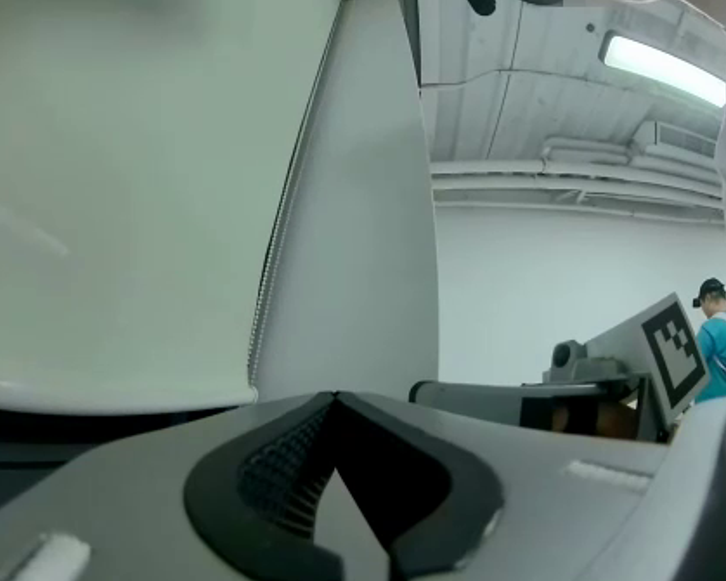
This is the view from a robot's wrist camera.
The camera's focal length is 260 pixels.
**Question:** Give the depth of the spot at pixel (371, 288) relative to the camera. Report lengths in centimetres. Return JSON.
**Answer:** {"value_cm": 32.3}

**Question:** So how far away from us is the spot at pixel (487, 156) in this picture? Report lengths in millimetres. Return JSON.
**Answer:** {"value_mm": 1964}

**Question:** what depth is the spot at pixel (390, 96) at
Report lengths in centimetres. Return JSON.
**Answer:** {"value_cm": 43.2}

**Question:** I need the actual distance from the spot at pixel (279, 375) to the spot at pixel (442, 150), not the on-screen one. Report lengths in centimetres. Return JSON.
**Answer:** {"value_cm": 222.6}

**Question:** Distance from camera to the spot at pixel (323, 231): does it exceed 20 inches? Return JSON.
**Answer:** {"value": false}

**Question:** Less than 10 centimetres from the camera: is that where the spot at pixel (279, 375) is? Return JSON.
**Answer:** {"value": false}

